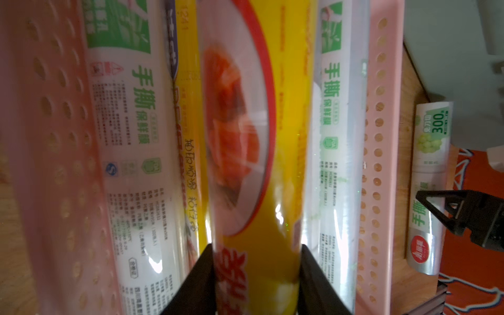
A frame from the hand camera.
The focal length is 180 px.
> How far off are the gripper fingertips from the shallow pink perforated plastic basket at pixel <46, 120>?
Measured from the fingertips, the shallow pink perforated plastic basket at pixel <46, 120> is 11.6 cm away.
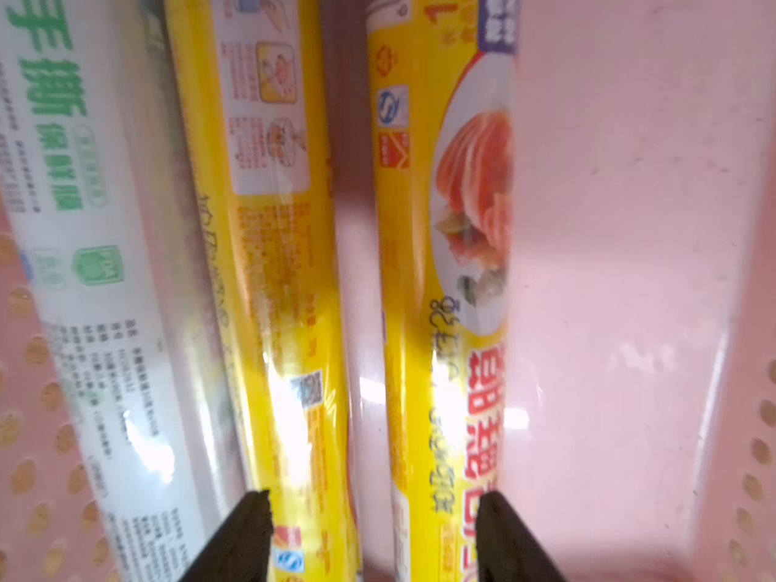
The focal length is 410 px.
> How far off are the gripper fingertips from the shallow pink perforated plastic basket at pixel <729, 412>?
Measured from the fingertips, the shallow pink perforated plastic basket at pixel <729, 412> is 15.9 cm away.
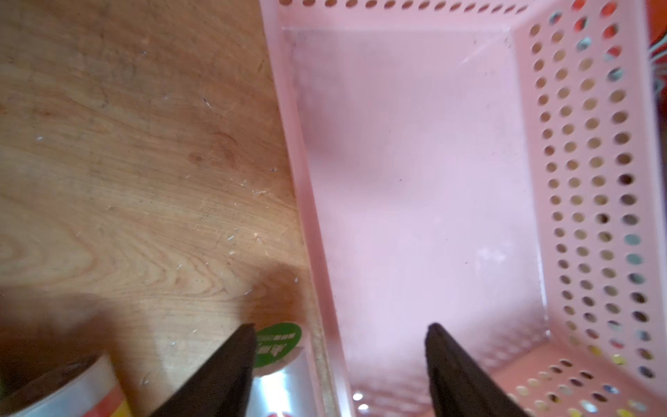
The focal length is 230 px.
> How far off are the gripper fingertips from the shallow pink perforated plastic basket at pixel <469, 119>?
Measured from the fingertips, the shallow pink perforated plastic basket at pixel <469, 119> is 21.4 cm away.
